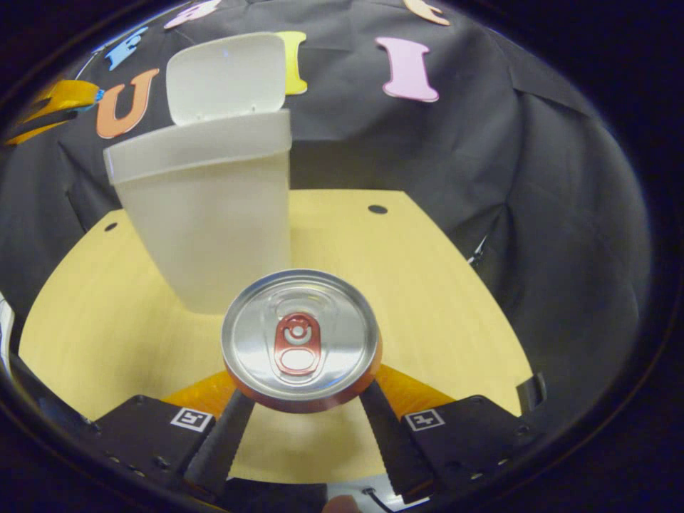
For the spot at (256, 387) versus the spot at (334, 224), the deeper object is the spot at (334, 224).
